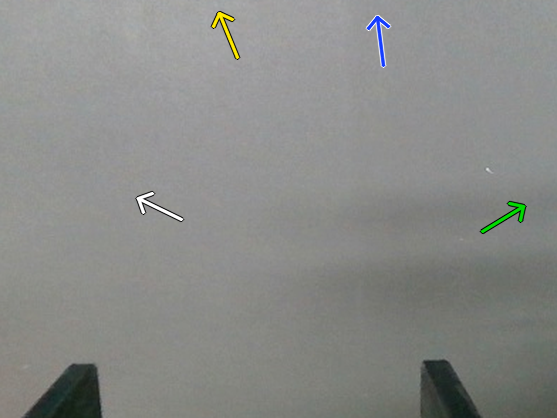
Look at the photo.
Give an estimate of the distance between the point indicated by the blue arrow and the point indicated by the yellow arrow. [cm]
15.3 cm
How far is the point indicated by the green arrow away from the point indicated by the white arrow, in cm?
40.0 cm
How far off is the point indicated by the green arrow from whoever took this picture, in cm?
56.4 cm
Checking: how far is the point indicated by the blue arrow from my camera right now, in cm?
52.4 cm
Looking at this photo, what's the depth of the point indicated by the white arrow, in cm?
57.7 cm
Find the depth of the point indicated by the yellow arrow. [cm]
52.9 cm
